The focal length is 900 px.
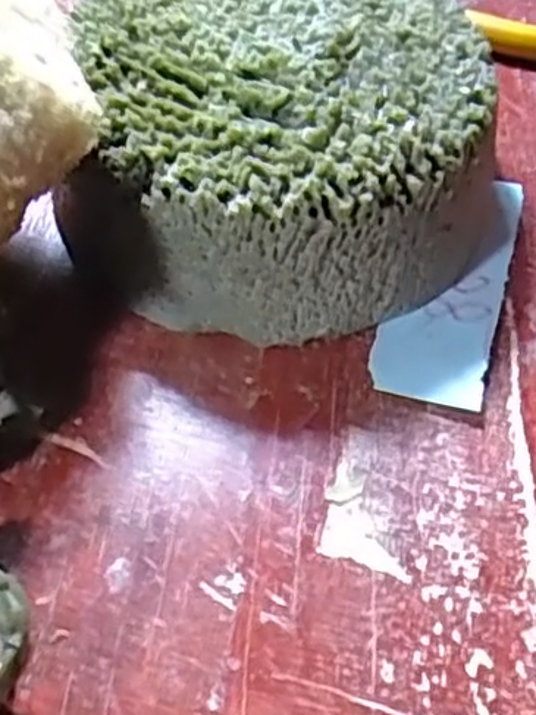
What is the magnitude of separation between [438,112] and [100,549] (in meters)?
0.11

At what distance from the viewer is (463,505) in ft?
0.61

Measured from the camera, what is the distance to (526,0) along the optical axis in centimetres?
28.5

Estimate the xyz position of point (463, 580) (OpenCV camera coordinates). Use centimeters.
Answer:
(3.8, 4.3, 17.8)

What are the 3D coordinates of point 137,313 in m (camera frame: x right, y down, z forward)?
(-0.030, -0.011, 0.212)

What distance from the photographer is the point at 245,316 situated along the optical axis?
200mm

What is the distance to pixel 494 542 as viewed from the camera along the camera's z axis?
0.18m

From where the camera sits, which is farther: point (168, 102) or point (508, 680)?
point (168, 102)

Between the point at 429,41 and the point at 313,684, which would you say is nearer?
the point at 313,684

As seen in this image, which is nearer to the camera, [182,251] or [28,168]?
[28,168]

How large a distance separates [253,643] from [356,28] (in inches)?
5.27

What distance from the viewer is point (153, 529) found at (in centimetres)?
18.4

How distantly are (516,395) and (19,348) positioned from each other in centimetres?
10.9

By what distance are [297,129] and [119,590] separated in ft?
0.32

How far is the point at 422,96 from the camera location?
195 millimetres

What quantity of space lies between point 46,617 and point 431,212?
0.364 ft

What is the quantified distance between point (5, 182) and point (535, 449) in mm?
121

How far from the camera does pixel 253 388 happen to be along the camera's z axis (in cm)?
20.2

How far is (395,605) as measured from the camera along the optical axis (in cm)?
17.6

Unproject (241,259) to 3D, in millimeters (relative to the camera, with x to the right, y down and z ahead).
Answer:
(-5, -21, 188)

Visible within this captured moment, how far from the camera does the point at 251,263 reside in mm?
189
